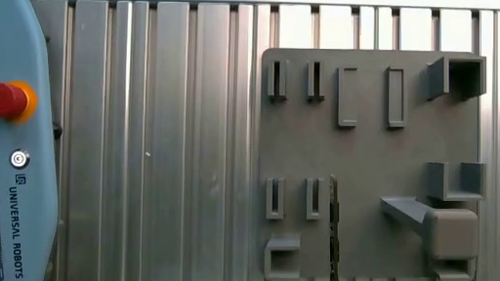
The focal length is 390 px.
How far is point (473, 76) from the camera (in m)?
0.347
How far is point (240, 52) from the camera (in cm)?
37.4
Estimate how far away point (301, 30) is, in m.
0.375
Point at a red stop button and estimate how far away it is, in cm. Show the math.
Pixel: (18, 99)
Opposite edges: (12, 85), (12, 118)
Apparent size = 118 - 85 = 33 px
True size ≈ 2.8 cm
Depth = focal length · true size / apparent size = 390 · 2.8 / 33 = 33.1 cm
